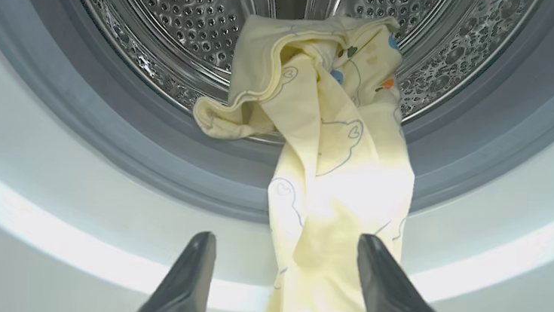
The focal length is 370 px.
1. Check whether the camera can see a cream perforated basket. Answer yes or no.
no
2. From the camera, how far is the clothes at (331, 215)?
It's 227 mm away.
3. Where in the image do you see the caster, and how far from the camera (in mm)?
I can't answer that: there isn't a caster in the photo.
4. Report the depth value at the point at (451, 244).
About 258 mm.
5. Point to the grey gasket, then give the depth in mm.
(77, 97), 197 mm
